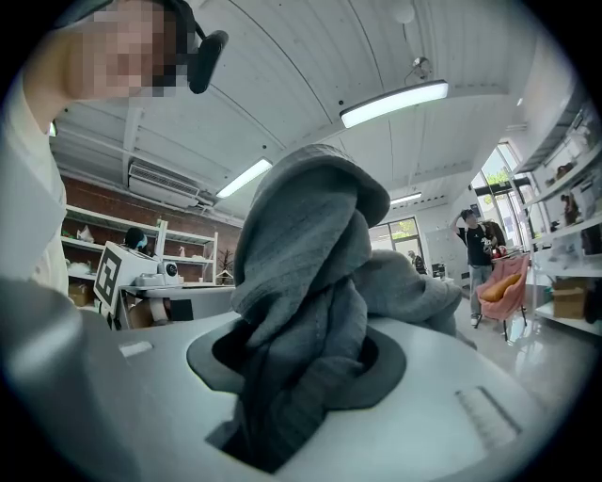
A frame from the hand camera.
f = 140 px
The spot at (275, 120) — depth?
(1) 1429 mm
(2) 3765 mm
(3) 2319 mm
1
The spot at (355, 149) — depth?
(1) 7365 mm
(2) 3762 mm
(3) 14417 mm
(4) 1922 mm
4
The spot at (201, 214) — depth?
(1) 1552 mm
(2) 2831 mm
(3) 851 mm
2
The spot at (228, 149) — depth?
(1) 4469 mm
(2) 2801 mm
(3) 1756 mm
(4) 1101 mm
3
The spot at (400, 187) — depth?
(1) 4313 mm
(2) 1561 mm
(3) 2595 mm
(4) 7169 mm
3
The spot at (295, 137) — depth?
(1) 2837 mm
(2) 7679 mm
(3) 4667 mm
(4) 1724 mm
4
